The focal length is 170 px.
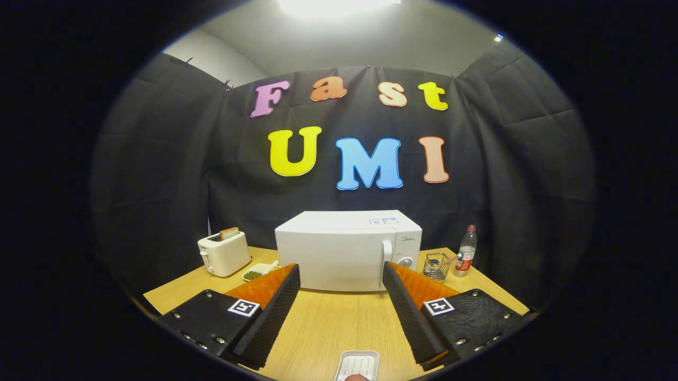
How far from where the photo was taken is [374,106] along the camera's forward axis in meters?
0.831

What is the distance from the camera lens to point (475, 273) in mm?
416

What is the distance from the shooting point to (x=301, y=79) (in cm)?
85.3

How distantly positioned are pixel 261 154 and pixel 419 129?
894mm

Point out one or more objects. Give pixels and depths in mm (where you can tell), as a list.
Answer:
- white tray (357, 365)
- wooden table (329, 328)
- control knob (406, 261): 405 mm
- plastic bottle (466, 251): 432 mm
- white microwave (347, 251): 419 mm
- glass cup (436, 265)

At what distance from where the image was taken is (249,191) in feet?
2.863

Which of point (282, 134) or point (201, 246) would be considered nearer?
point (201, 246)

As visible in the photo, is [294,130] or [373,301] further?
[294,130]

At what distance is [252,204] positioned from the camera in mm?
875

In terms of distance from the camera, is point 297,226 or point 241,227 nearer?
point 297,226

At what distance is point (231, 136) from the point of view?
853mm

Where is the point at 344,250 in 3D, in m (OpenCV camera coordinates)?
(0.001, 0.154, 0.419)

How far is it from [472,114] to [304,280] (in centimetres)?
127.7

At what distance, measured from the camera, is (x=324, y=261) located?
1.410ft

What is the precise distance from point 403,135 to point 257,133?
2.712ft

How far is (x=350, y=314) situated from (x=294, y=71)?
1.471 metres

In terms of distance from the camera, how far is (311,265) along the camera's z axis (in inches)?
17.22

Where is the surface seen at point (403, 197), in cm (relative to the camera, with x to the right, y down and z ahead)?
(30.3, -0.1, 84.5)
